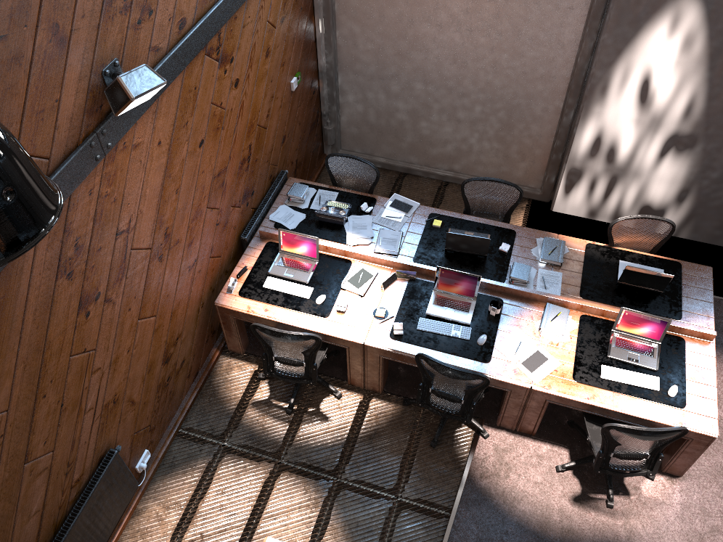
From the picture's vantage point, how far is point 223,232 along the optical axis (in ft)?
18.7

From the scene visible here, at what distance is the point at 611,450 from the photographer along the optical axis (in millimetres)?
4757

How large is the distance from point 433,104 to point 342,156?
4.42 feet

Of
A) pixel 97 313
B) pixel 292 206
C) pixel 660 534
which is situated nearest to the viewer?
pixel 97 313

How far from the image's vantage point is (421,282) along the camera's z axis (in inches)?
225

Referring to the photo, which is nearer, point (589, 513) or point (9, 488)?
point (9, 488)

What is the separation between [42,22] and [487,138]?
495cm

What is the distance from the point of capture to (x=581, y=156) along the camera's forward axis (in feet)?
21.4

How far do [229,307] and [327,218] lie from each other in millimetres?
1301

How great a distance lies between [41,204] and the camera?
1807mm

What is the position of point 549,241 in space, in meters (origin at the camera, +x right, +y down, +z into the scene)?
(1.73, -0.27, 5.94)

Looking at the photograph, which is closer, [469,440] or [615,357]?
[615,357]

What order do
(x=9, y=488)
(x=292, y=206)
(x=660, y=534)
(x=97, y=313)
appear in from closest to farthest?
1. (x=9, y=488)
2. (x=97, y=313)
3. (x=660, y=534)
4. (x=292, y=206)

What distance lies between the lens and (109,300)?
4268 mm

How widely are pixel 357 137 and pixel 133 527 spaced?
15.7ft

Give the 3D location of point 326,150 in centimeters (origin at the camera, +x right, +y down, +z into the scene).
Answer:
(-43, -147, 785)

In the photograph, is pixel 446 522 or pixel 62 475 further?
pixel 446 522

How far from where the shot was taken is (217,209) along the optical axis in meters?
5.49

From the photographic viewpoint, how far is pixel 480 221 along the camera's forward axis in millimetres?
6196

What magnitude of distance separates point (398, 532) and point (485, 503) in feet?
2.44

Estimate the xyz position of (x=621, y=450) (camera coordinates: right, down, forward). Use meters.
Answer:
(1.92, 1.32, 4.75)

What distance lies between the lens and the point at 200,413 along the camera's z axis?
5.72m

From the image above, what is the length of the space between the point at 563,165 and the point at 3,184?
233 inches
